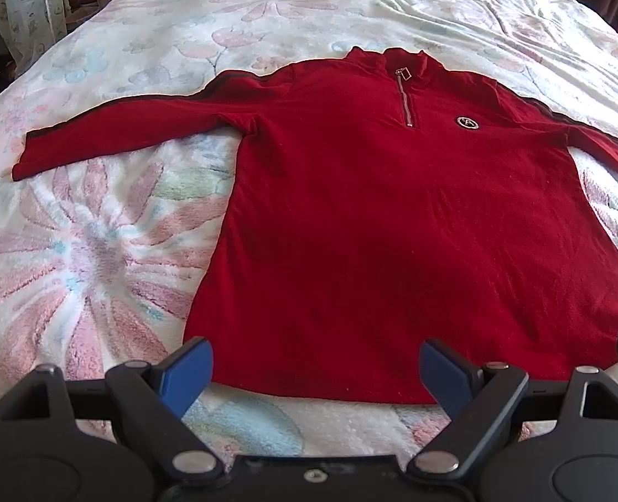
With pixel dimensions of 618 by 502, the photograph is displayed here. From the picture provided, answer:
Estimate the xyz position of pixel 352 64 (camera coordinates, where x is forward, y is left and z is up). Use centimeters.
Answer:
(62.6, -7.2, 30.8)

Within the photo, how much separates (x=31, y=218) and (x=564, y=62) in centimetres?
108.1

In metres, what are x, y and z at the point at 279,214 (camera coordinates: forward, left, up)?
(0.407, 0.030, 0.037)

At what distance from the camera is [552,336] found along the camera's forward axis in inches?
12.44

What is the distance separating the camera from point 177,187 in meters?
0.442

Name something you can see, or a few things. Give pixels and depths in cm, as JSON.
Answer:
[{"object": "red sweater", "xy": [394, 238], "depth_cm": 38.5}]

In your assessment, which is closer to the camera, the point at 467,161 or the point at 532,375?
the point at 532,375

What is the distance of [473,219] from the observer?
40.6 cm

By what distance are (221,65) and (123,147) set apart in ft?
0.944

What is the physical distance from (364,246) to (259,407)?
0.175 m

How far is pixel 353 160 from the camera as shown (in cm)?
46.4

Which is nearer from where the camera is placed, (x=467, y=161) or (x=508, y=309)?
(x=508, y=309)

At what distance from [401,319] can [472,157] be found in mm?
269

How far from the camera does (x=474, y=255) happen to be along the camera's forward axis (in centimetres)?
37.2

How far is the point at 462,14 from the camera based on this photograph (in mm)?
894

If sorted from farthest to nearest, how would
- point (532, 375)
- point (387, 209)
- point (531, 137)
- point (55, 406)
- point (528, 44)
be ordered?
point (528, 44)
point (531, 137)
point (387, 209)
point (532, 375)
point (55, 406)

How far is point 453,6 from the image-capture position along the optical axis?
92.8cm

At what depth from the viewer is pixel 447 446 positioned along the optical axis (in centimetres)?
6.4
